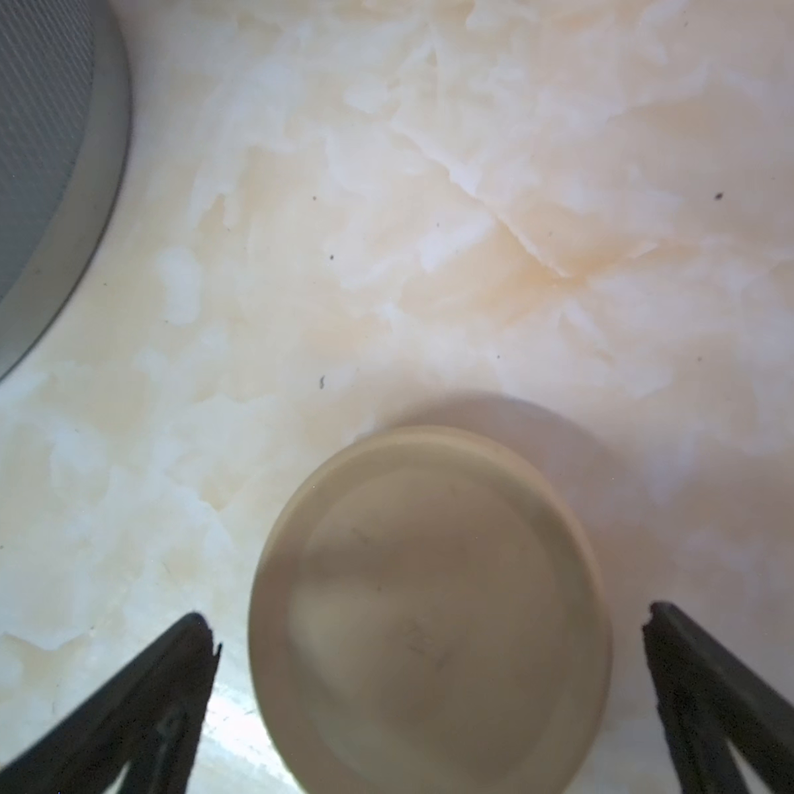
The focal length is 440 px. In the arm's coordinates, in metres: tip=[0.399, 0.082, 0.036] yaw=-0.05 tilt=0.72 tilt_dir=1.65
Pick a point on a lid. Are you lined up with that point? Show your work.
Lid: at (432, 549)
Spot straight below the gripper: (435, 626)
Gap right in the picture: about -0.001 m
Gap up in the picture: about 0.016 m
Picture right, in the arm's axes = (cos(yaw), sin(yaw)) = (cos(-0.05), sin(-0.05)) = (0.999, -0.050)
Picture up, in the arm's axes = (-sin(yaw), cos(yaw)) = (0.050, 0.999)
Move = gap right * picture right + gap up * picture up = -0.001 * (0.999, -0.050) + 0.016 * (0.050, 0.999) = (0.000, 0.016) m
Goal = tip + move = (0.399, 0.082) + (0.000, 0.016) = (0.399, 0.098) m
Length of the move = sqrt(0.000^2 + 0.016^2) = 0.016 m
Lined up (within 0.02 m)? 0.016 < 0.02, so yes
